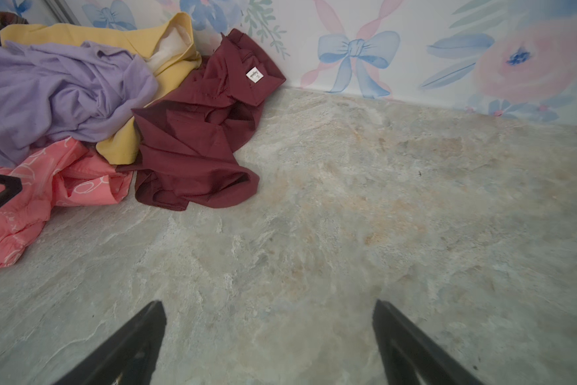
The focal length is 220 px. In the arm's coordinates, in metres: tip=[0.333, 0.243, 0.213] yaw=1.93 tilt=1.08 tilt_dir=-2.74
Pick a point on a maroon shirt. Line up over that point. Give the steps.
Maroon shirt: at (195, 143)
Going straight down, the gripper lands at: (281, 337)
Offset right in the image ≈ -0.131 m
Offset up in the image ≈ 0.253 m
Image right, in the arm's axes = (cos(yaw), sin(yaw)) = (cos(1.93), sin(1.93)) = (-0.352, 0.936)
Image up, in the arm's axes = (-sin(yaw), cos(yaw)) = (-0.936, -0.352)
Move = offset right × image right + offset up × image up = -0.131 × (-0.352, 0.936) + 0.253 × (-0.936, -0.352) = (-0.191, -0.212) m
Goal = tip + move = (0.333, 0.243) + (-0.191, -0.212) = (0.142, 0.031) m
Distance to move = √((-0.191)² + (-0.212)²) = 0.285 m
Lined up before moving (within 0.02 m)? 0.285 ≥ 0.02, so no
